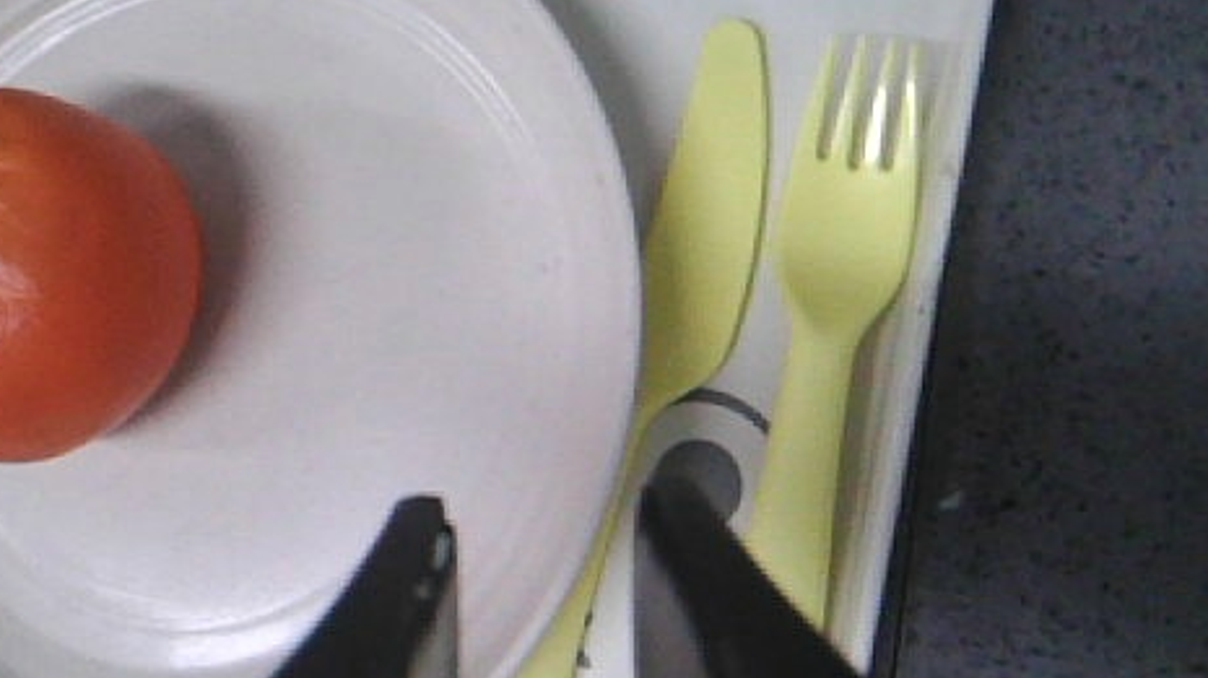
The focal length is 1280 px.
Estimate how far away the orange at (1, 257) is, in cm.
23.4
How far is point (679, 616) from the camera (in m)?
0.09
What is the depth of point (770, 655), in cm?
8.3
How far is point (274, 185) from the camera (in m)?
0.28
